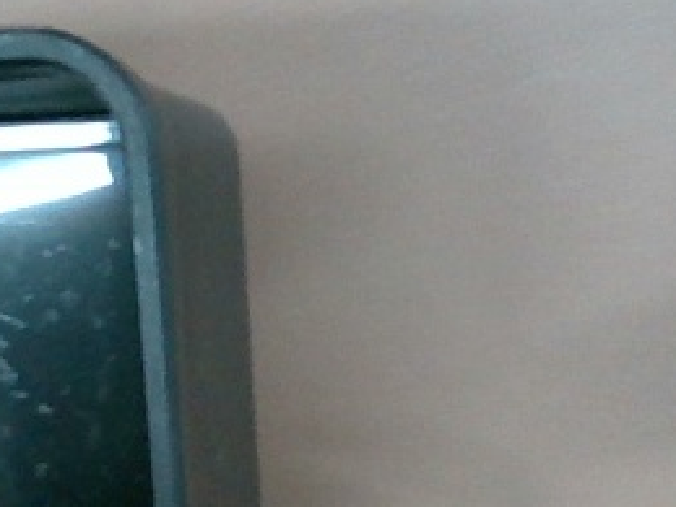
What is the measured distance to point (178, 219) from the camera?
123 mm

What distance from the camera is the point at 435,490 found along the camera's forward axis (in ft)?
0.849

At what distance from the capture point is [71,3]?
0.234m

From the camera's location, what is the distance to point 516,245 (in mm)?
246

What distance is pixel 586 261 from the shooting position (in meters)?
0.247

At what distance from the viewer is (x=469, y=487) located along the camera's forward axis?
25.9 cm

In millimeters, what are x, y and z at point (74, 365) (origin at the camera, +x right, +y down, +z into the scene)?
(-55, 23, 205)

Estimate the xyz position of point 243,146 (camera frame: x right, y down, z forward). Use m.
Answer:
(-0.023, -0.025, 0.241)

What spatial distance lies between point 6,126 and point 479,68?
0.356 feet

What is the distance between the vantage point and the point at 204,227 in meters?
0.146

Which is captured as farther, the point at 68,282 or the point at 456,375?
the point at 456,375

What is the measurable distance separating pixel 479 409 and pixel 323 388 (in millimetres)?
39

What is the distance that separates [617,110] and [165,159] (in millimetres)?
149

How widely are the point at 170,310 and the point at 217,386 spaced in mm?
27

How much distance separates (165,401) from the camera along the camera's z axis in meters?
0.122

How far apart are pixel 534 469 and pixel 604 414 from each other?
22 millimetres

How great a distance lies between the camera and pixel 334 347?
251 millimetres

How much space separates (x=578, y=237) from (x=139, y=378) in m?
0.110

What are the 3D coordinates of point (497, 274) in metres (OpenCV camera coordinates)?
(0.038, 0.005, 0.248)

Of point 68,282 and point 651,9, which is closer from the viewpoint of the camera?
point 68,282
